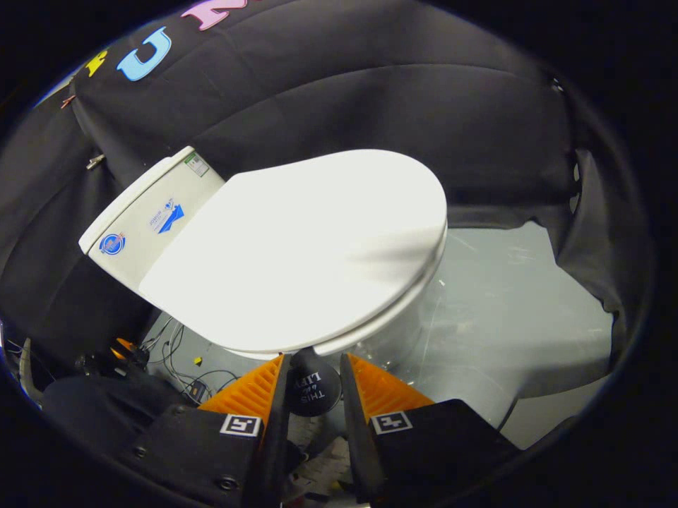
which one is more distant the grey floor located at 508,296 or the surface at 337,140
The surface at 337,140
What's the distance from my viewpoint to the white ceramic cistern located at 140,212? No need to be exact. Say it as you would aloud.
Twelve inches
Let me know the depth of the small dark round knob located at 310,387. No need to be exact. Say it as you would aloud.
Five inches
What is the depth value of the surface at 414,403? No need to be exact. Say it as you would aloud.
Three inches
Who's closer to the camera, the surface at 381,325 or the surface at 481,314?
The surface at 381,325
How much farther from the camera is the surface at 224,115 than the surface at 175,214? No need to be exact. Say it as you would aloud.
Five inches
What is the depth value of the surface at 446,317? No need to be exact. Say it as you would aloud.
Sixteen inches
